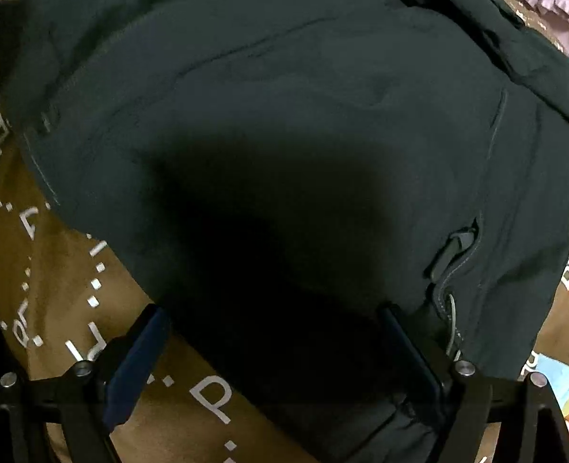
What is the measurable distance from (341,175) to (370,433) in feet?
0.394

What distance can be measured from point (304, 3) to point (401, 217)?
15.4 centimetres

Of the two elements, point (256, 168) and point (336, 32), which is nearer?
point (256, 168)

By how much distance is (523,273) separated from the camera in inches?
5.42

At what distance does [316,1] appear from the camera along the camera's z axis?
15.7 centimetres

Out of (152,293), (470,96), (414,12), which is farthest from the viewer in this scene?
(414,12)

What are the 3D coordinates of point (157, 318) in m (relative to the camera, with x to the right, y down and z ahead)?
(-0.049, 0.034, 0.101)

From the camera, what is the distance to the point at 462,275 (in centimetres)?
12.9

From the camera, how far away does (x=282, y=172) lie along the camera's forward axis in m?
0.120

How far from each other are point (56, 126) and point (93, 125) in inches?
0.90

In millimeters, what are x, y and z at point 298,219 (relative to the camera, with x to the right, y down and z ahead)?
(5, -5, 118)

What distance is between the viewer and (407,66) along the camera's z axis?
0.500 ft

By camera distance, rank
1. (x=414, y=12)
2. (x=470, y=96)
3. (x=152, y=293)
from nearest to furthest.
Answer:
1. (x=152, y=293)
2. (x=470, y=96)
3. (x=414, y=12)

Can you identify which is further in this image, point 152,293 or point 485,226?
point 485,226

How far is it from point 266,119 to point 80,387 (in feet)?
0.409

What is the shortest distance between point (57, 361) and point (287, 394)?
0.108 m

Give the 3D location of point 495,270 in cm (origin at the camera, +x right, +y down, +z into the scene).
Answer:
(12.2, 2.3, 13.5)

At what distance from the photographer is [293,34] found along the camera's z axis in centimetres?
14.3

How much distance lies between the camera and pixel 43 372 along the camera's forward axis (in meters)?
0.092

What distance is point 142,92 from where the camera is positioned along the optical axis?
0.114 meters

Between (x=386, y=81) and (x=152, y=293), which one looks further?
(x=386, y=81)

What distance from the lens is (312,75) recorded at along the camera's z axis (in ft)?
0.449
